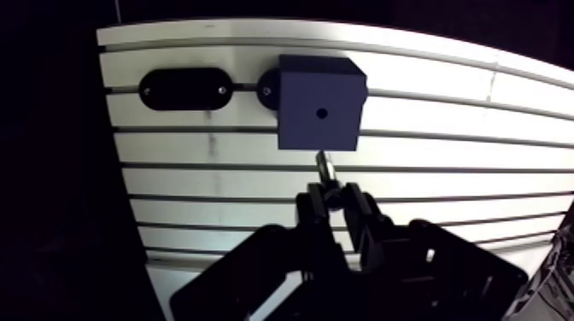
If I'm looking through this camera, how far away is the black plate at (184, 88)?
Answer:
Roughly 33 cm.
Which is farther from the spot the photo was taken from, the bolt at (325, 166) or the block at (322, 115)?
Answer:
The block.
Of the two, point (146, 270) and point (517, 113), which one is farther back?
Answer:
Point (146, 270).
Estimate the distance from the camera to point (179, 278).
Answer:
Roughly 49 cm.
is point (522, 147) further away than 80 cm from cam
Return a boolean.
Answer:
False
